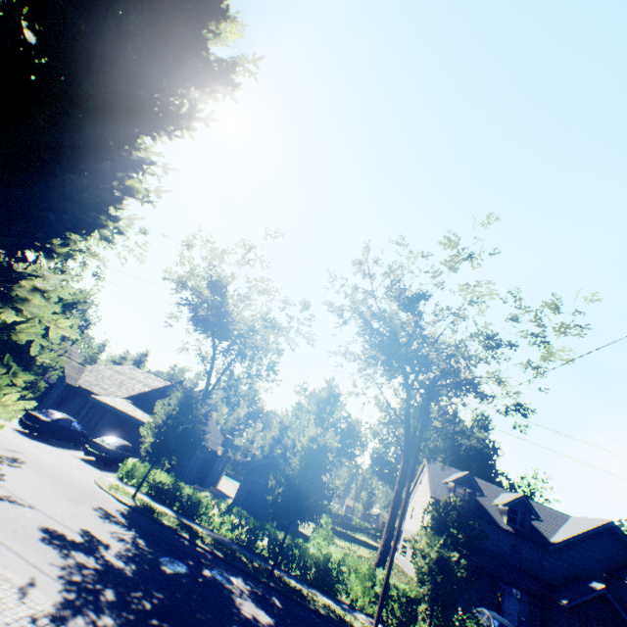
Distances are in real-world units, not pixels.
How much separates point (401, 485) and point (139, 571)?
16949mm

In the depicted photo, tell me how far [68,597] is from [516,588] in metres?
35.1

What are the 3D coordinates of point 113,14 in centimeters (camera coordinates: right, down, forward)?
(-360, -538, 564)

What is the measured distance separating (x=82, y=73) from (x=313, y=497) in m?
18.6

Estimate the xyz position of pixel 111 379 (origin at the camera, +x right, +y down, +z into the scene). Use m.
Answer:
(-22.38, 7.32, 34.69)

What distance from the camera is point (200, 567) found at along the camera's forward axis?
1204cm

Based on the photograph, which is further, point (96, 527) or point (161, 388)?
point (161, 388)

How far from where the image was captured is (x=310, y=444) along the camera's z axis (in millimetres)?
15875

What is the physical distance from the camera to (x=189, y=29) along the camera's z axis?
24.2 feet

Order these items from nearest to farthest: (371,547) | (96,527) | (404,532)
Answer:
(96,527), (404,532), (371,547)

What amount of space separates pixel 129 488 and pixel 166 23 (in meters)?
21.1

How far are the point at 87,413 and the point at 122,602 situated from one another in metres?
29.8

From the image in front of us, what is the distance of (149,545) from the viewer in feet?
38.9

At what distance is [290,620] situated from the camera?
1120cm

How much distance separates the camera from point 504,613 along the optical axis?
1037 inches

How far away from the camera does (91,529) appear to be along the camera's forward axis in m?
10.9

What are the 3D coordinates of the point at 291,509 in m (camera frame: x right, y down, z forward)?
(-1.05, 9.33, 14.89)

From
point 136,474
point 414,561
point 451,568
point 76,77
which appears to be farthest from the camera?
point 136,474

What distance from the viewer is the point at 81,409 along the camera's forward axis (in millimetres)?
31250

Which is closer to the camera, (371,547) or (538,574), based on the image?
(538,574)

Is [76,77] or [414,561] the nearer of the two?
[76,77]

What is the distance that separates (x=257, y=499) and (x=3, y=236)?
27.5 m

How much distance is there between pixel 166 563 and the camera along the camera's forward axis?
11.0 meters
